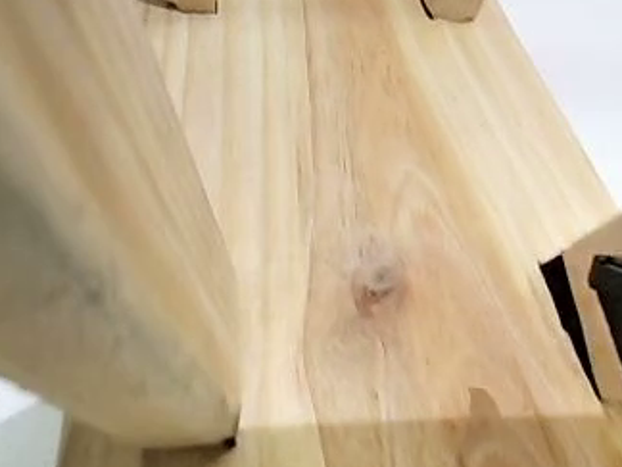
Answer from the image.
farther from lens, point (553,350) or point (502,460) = point (553,350)
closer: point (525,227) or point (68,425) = point (68,425)
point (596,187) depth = 20.1 cm
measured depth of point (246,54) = 20.9 cm
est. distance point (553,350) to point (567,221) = 5.3 cm
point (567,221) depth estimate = 18.4 cm
